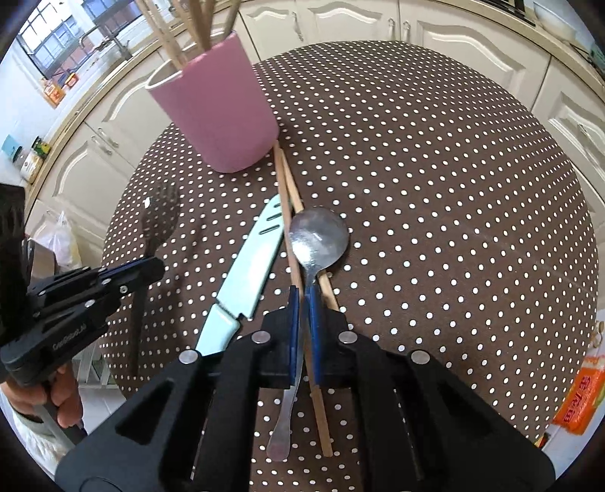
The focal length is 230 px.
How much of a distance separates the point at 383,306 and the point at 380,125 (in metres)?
0.15

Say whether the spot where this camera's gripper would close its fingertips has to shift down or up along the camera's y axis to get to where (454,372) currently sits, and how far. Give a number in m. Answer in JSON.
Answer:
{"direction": "down", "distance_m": 0.049}

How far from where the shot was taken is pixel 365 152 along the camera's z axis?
178mm

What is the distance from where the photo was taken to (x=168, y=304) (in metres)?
0.17

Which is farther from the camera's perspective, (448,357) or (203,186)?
(203,186)

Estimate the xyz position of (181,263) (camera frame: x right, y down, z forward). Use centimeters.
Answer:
(-10.3, 2.5, 17.7)

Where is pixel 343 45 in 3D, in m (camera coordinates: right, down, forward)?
(0.061, -0.290, 0.269)

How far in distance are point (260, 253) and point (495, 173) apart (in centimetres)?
20.2

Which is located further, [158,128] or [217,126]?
[158,128]

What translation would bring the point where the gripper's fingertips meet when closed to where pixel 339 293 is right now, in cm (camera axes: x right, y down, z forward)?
(2.1, 0.0, 1.3)

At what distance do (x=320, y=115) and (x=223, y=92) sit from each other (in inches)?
4.07

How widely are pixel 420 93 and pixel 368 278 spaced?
20.5cm

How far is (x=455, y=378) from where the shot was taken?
5.1cm

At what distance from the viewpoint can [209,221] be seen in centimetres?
18.6

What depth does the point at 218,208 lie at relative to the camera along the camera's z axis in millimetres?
189

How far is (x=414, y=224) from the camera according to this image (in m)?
0.15

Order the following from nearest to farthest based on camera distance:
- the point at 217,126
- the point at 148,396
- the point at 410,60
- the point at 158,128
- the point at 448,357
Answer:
the point at 148,396, the point at 448,357, the point at 217,126, the point at 410,60, the point at 158,128

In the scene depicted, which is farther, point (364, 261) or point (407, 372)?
point (364, 261)

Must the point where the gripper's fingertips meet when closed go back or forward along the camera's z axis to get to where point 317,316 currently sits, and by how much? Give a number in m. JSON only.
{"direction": "back", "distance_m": 0.034}

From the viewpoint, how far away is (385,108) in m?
0.19

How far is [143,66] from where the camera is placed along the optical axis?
23.18 inches

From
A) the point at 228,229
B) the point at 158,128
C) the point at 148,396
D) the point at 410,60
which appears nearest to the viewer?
the point at 148,396

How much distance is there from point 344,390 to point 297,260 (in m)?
0.09

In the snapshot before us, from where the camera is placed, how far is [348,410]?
110 millimetres

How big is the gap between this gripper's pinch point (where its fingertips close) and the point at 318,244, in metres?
0.04

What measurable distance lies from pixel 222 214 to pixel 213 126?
0.07 m

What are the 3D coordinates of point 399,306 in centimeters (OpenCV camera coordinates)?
(5.8, 4.4, 12.9)
